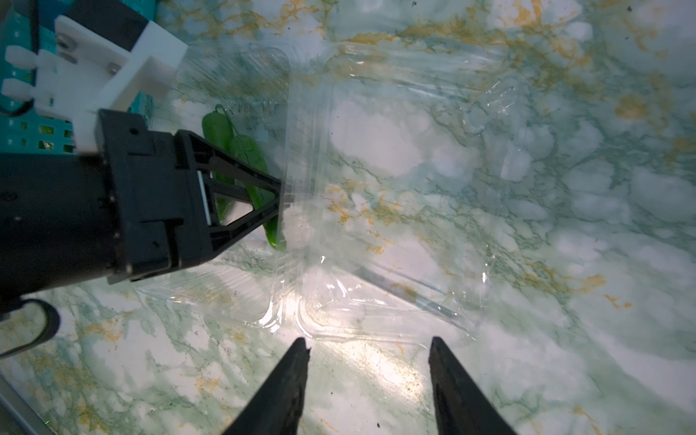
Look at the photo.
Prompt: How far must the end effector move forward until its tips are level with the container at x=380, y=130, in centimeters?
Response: Approx. 12.9 centimeters.

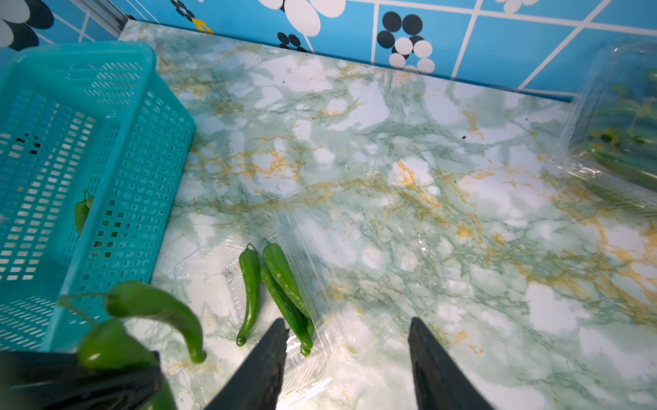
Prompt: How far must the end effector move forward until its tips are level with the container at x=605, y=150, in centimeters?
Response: Approx. 14.7 centimeters.

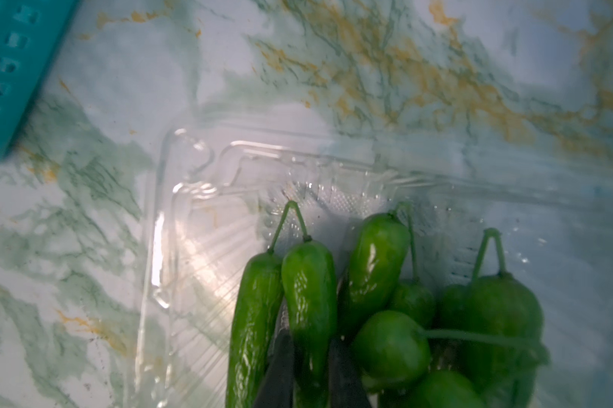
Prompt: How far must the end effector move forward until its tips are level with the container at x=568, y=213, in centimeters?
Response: Approx. 3.7 centimeters.

